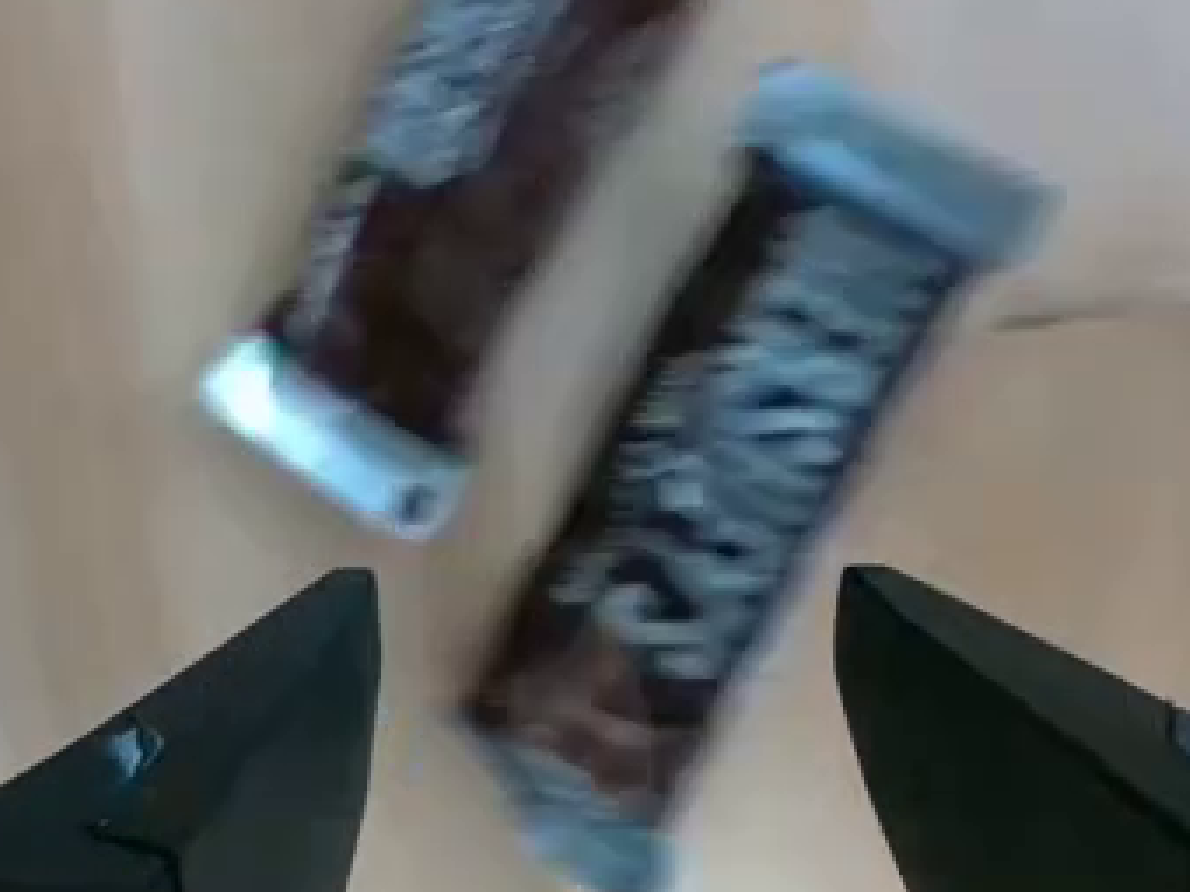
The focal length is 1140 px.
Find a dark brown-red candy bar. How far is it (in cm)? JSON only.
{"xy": [880, 215], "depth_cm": 11.4}
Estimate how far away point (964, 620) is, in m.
0.09
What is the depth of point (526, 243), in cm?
12.6
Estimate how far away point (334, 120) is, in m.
0.13
